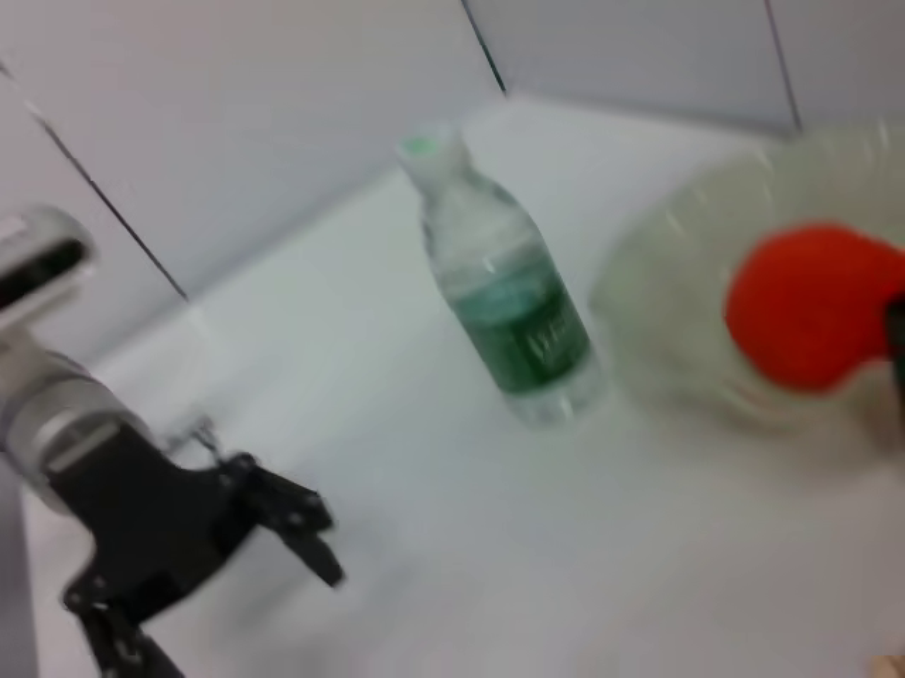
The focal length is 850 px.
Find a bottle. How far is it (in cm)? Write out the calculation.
Position in the image: (491, 264)
Endpoints: (445, 298), (548, 250)
Size in pixels = √((548 - 445)² + (298 - 250)²) = 114 px
Actual size ≈ 5.8 cm
Depth = focal length · actual size / size in pixels = 850 · 5.8 / 114 = 43.2 cm
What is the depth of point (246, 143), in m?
0.852
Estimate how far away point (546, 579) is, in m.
0.410
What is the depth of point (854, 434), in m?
0.395
